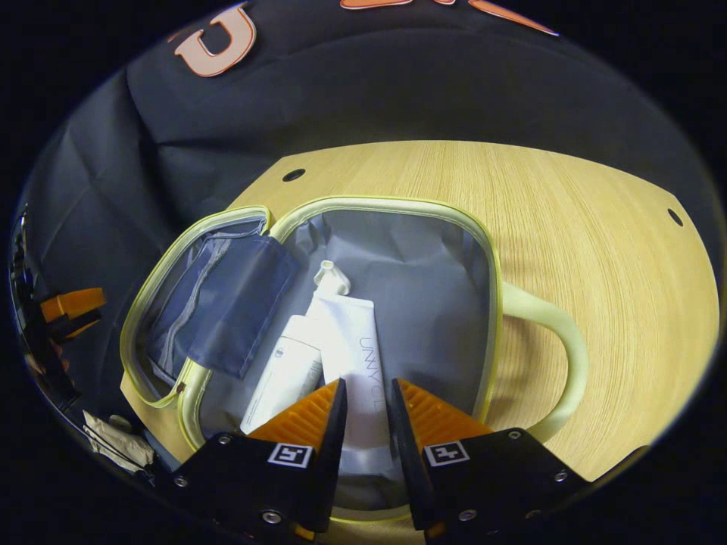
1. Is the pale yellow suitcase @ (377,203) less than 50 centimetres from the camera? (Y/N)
Y
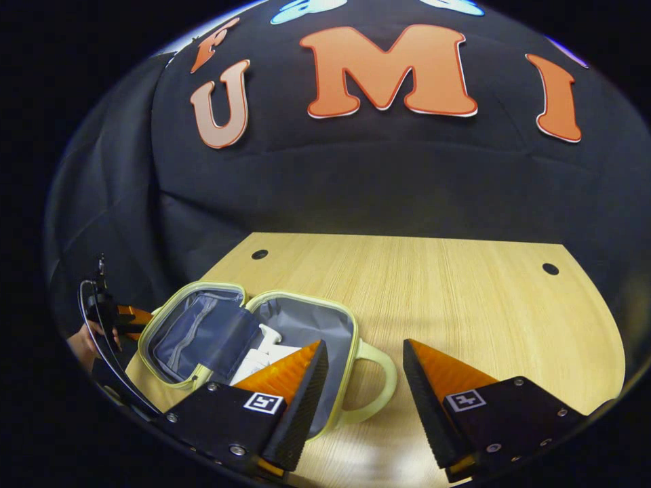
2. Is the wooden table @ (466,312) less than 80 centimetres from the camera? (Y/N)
Y
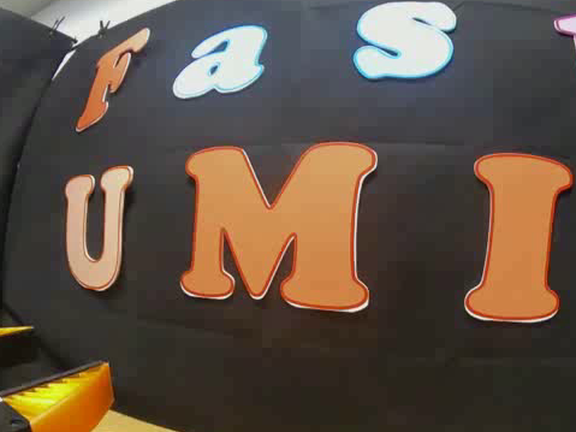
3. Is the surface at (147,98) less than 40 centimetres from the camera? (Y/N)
N
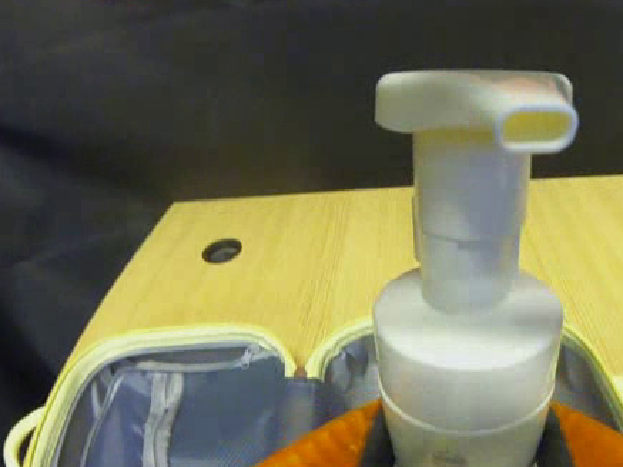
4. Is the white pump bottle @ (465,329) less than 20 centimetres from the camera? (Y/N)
Y
